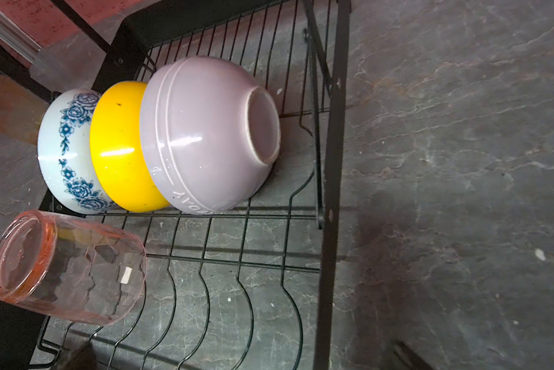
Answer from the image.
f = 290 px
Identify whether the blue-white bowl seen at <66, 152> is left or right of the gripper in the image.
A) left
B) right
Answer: A
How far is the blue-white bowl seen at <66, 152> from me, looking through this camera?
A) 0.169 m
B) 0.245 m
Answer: B
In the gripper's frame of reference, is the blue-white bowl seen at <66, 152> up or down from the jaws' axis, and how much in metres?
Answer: up: 0.006 m
